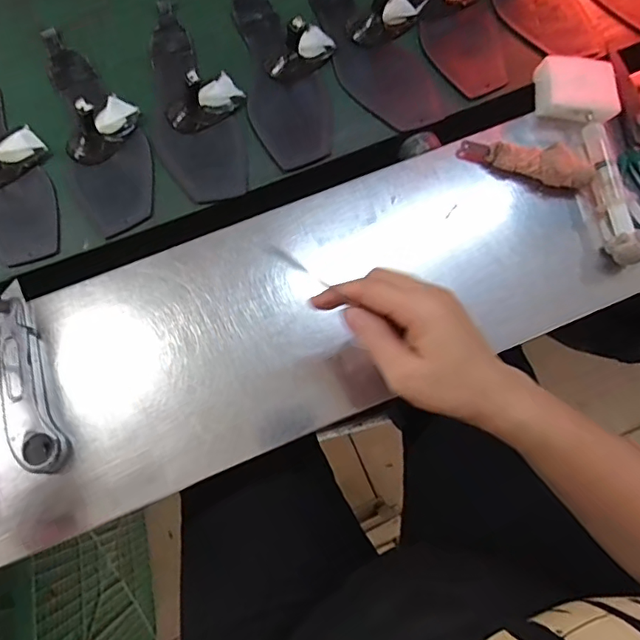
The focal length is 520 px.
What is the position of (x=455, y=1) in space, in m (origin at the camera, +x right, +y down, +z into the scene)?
(0.153, -0.364, 0.583)

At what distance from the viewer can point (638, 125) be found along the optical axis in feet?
1.702

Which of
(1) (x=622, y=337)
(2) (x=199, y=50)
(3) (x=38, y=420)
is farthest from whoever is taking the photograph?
(1) (x=622, y=337)

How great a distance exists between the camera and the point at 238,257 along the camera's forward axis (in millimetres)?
460

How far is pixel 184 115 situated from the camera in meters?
0.509

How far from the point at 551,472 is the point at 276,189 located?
1.070ft

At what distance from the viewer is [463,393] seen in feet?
1.104

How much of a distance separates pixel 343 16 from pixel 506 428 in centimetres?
47.2

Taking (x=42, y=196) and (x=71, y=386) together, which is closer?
(x=71, y=386)

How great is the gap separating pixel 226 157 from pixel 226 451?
0.285 metres

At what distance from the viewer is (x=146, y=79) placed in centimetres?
52.7

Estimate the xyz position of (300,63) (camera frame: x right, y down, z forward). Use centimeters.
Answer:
(-2.2, -27.5, 53.5)

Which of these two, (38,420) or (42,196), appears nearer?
(38,420)

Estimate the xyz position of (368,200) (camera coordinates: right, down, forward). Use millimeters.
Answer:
(45, -113, 487)

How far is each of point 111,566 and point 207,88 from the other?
784 millimetres

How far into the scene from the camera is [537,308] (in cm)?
47.4

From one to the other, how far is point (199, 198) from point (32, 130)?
19.3 cm

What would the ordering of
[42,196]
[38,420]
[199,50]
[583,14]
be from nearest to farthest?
[38,420] → [42,196] → [199,50] → [583,14]

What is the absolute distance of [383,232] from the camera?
1.564 feet

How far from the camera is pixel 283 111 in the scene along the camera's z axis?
1.728ft

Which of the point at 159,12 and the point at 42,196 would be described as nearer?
the point at 42,196

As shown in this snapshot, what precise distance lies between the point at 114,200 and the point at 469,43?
420 millimetres

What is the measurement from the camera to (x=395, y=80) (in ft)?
1.823
